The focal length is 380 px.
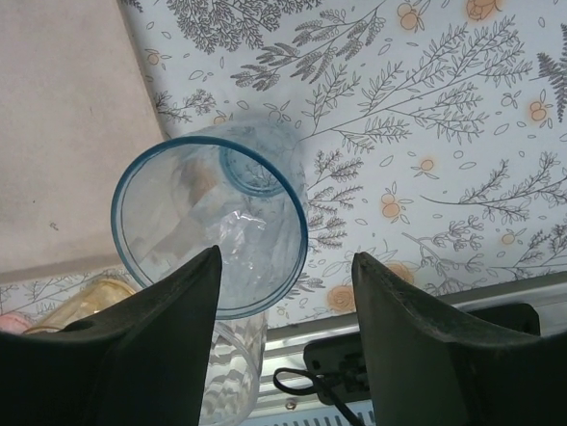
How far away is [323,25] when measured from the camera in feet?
0.805

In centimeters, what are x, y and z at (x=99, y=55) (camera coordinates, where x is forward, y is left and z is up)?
(26.5, 12.9, 11.1)

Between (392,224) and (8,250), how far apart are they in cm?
33.4

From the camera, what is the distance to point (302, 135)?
275 millimetres

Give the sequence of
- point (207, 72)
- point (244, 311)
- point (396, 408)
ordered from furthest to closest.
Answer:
point (207, 72)
point (244, 311)
point (396, 408)

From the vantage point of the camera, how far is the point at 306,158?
0.282m

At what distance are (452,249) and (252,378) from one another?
0.631 feet

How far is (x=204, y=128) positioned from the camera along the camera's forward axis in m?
0.274

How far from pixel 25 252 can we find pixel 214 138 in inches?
11.43

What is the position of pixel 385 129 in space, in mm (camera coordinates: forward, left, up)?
(267, -72, 59)

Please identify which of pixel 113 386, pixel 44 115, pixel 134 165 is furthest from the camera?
pixel 44 115

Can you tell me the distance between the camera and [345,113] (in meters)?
0.265

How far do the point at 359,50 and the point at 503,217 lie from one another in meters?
0.164

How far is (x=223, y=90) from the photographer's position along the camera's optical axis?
26.9 centimetres

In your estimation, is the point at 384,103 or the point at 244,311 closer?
the point at 244,311

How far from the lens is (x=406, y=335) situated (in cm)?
8.0

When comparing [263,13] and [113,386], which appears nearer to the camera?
[113,386]

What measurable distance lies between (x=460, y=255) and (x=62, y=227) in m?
0.332

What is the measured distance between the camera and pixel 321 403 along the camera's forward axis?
0.366m

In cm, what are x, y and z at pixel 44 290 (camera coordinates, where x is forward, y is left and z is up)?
(35.8, 22.5, -7.3)

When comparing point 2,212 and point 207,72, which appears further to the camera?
point 2,212

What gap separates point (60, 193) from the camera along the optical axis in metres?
0.312

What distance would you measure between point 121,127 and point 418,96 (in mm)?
216
